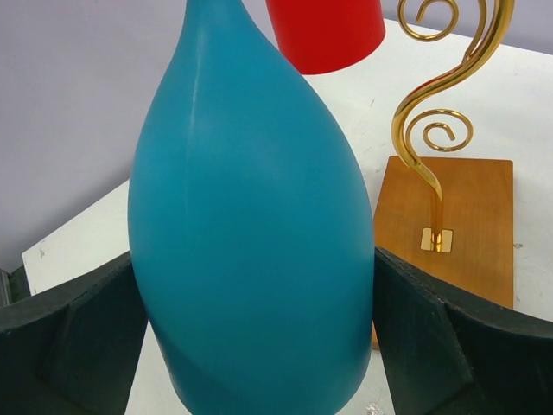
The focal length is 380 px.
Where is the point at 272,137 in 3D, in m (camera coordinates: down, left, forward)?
(-0.016, 0.001, 0.088)

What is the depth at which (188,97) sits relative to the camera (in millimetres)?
87

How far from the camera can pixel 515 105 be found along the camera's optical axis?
1.471 feet

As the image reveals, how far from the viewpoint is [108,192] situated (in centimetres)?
57.9

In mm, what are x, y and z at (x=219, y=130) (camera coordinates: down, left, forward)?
(-18, 13, 86)

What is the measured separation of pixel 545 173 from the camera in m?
0.377

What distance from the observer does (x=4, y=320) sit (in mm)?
73

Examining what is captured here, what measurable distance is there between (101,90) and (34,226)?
0.735 feet

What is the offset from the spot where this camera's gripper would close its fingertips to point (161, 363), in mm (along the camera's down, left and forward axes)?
(133, 106, 210)

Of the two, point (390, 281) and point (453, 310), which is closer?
point (453, 310)

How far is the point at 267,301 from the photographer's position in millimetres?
94

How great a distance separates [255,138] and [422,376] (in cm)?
7.4

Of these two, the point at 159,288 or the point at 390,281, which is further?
the point at 390,281

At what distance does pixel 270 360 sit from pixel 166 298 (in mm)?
32

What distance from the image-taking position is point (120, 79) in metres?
0.511

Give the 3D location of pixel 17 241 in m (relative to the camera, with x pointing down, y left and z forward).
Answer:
(0.050, 0.378, 0.534)

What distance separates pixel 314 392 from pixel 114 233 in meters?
0.458

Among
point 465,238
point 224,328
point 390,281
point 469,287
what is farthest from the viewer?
point 465,238

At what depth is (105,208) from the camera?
1.777ft

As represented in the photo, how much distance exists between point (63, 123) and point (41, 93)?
4.5 cm

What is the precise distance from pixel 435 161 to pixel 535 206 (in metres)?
0.101

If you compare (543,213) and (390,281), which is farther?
(543,213)

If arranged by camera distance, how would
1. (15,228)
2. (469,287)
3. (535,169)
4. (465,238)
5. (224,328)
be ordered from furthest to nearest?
(15,228)
(535,169)
(465,238)
(469,287)
(224,328)

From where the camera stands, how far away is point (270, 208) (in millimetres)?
88

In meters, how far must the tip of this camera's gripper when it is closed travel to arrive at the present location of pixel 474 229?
0.262

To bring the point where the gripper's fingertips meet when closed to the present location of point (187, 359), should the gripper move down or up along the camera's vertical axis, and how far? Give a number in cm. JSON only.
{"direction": "down", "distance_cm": 2.4}

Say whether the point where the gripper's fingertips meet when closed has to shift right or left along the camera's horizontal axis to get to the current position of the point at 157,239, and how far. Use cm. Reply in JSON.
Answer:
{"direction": "left", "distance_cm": 2.4}
